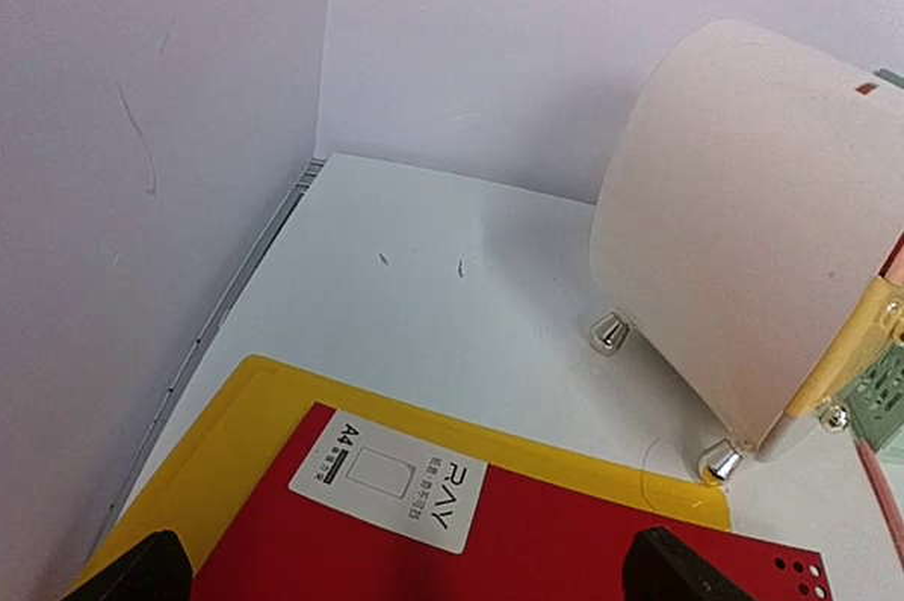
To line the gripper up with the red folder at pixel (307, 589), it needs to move 1.5 inches to the left.
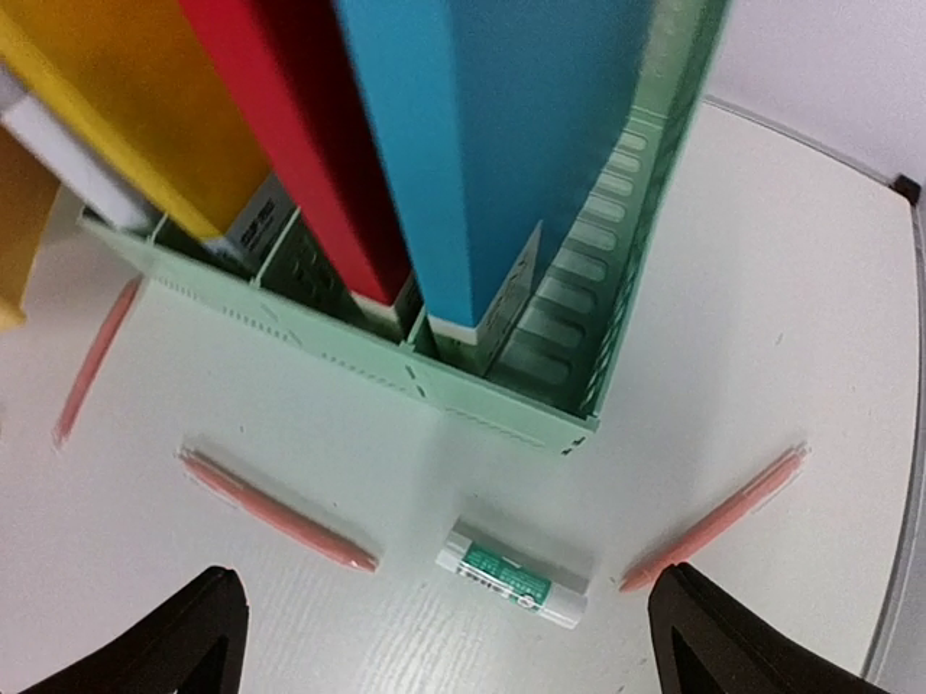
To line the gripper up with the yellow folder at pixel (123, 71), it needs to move 4.9 inches to the left.
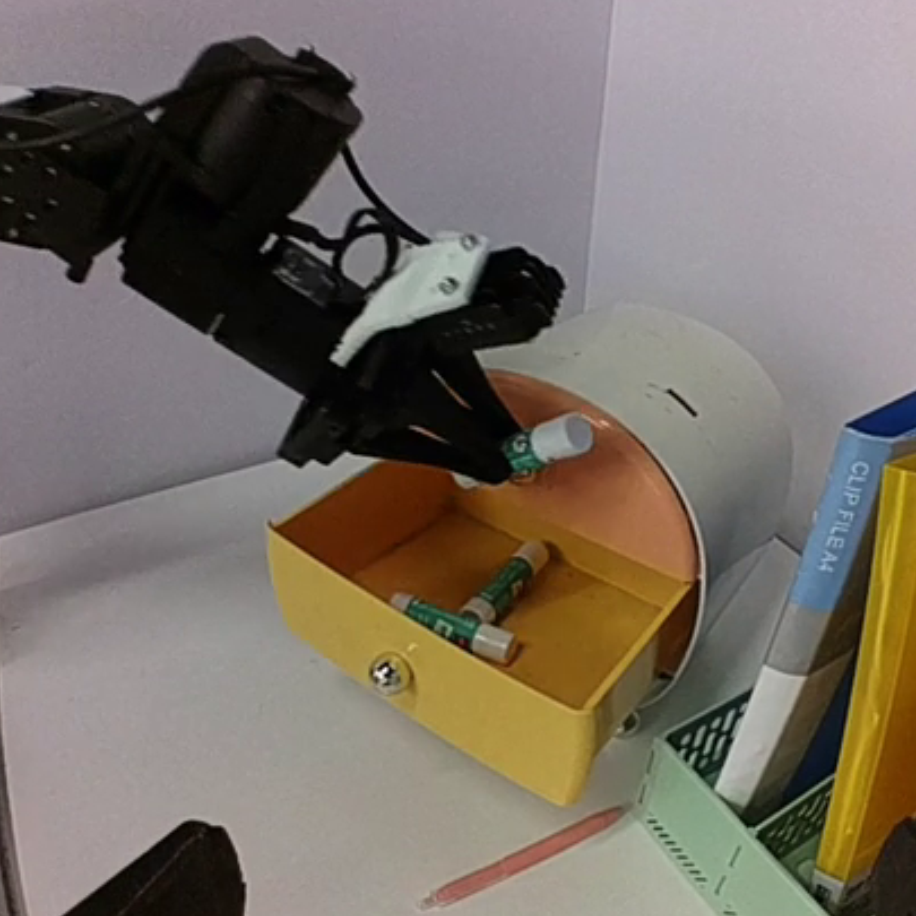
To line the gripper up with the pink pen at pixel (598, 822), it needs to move 1.0 inches to the right.
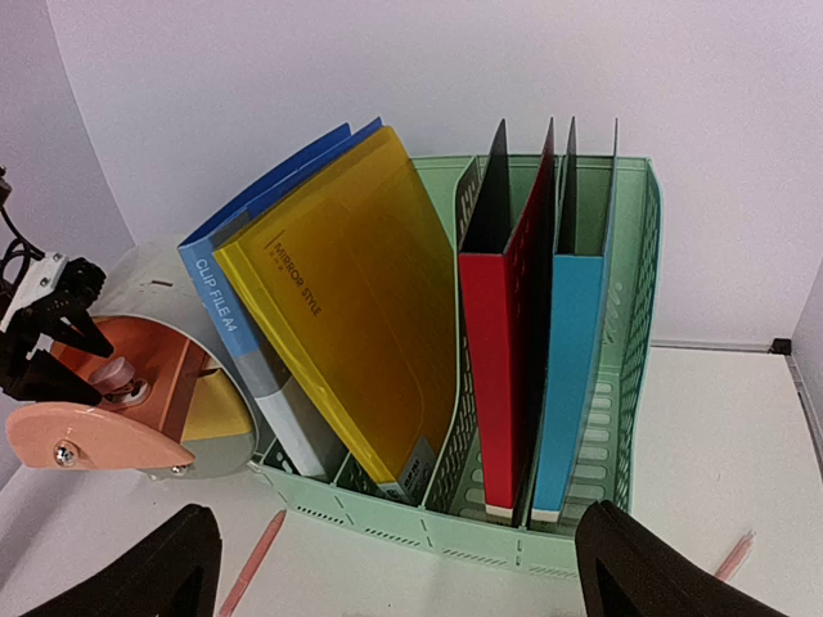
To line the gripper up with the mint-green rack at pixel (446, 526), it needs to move 1.5 inches to the right.
